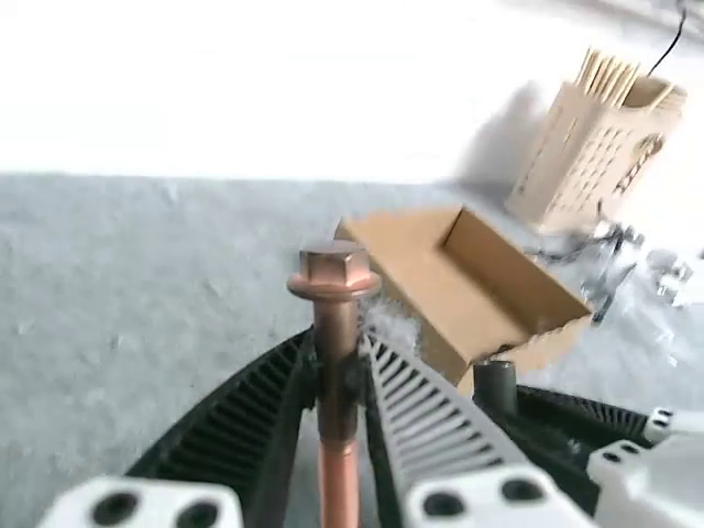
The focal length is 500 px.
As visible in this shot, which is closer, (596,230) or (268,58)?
(268,58)

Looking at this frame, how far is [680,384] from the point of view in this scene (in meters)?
0.430

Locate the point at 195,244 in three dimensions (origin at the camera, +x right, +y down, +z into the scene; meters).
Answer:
(-0.126, -0.016, 0.399)

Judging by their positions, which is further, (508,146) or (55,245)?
(508,146)

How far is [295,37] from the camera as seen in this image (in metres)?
0.444

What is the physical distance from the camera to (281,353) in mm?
118

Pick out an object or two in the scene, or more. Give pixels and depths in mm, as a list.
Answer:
- bolt [336, 331]: 115 mm
- beige slotted holder [600, 144]: 563 mm
- box [517, 281]: 437 mm

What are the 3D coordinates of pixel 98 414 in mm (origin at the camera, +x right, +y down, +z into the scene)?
(-134, 79, 264)

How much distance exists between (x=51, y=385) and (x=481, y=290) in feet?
1.118

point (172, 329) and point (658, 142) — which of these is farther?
point (658, 142)

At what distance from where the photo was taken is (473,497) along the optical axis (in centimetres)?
7.1

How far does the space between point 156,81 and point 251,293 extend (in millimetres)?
199

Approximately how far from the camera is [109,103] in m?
0.410

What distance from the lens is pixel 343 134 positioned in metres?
0.529

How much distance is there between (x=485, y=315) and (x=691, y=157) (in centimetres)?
70.5

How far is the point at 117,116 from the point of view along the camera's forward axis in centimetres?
41.7

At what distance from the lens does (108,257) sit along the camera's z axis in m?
0.361

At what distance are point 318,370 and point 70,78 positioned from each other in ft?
1.252
